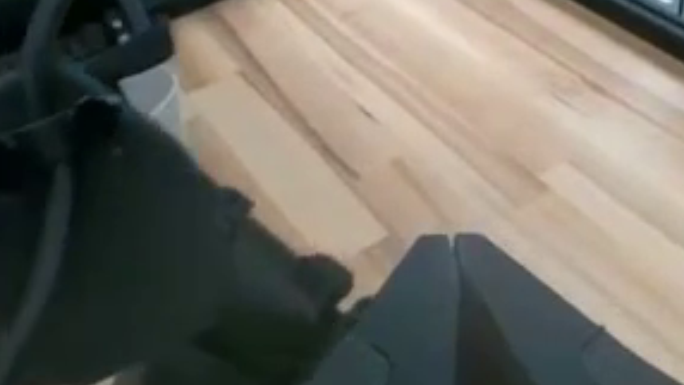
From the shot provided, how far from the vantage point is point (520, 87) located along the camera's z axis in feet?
1.748

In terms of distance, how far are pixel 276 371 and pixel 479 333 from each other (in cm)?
21.5

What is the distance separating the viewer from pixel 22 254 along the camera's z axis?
18.1 centimetres

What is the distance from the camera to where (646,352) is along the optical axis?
0.379m

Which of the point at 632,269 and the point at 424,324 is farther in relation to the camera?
the point at 632,269

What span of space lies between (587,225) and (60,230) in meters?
0.329

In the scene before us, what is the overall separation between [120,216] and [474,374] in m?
0.124

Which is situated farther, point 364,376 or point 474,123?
point 474,123

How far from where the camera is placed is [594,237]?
0.432 m

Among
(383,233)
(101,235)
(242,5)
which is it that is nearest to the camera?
(101,235)

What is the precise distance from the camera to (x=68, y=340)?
0.187m

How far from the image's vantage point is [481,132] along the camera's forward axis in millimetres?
504

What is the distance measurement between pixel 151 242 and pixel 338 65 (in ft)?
1.308

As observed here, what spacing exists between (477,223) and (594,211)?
6.8cm

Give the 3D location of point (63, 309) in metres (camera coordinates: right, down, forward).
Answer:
(-0.064, 0.027, 0.186)

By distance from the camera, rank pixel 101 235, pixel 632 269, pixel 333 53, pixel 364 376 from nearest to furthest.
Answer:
pixel 364 376 → pixel 101 235 → pixel 632 269 → pixel 333 53

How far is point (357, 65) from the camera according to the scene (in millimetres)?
572

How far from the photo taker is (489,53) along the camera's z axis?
564 mm

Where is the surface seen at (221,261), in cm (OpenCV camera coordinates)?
(-3.0, 1.7, 20.2)

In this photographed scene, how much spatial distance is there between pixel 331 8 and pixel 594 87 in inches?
8.95

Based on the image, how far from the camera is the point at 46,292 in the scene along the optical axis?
0.593ft

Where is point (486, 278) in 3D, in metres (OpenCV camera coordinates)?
(0.017, 0.010, 0.090)

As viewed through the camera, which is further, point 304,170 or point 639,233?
point 304,170
